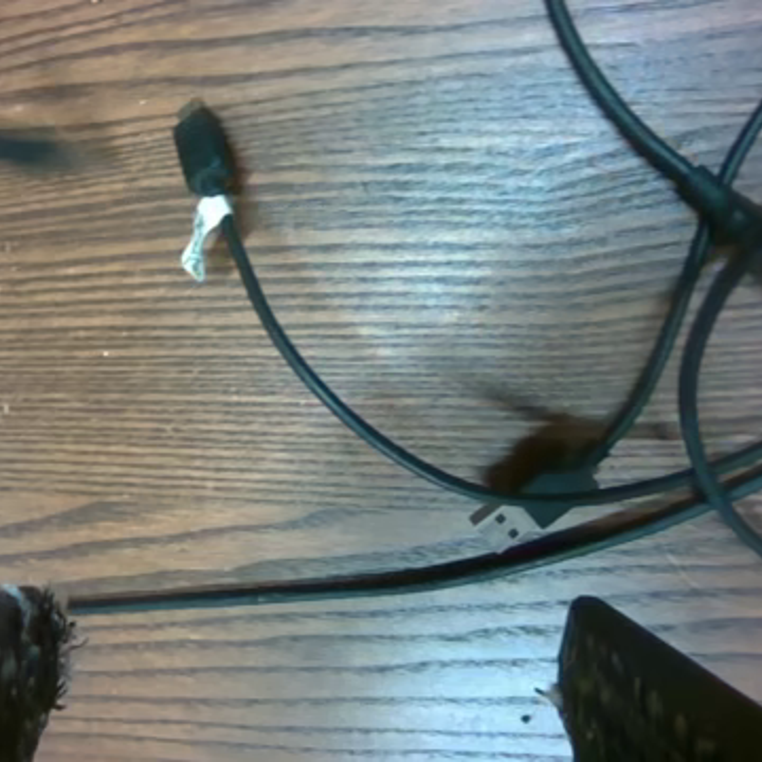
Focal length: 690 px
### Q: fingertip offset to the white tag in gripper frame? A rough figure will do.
Getting the fingertips onto the white tag requires moving 3 cm left, 4 cm up and 10 cm forward.

